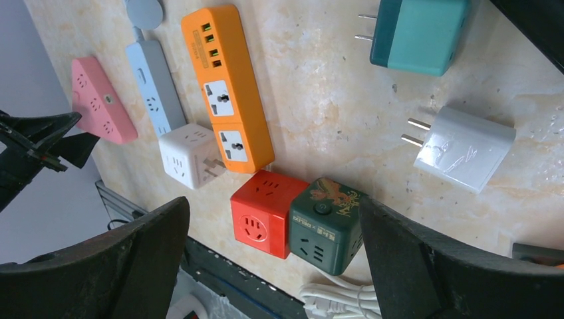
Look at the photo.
If the adapter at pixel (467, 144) were nudged slightly to the left from the camera's view, would the adapter and the pink power strip end up closer together or further apart?

closer together

Held up as a printed transparency and seen from its reverse side, which side of the adapter would the pink power strip be on, right or left?

right

Does the adapter fall short of being as far from the camera as the pink power strip?

yes

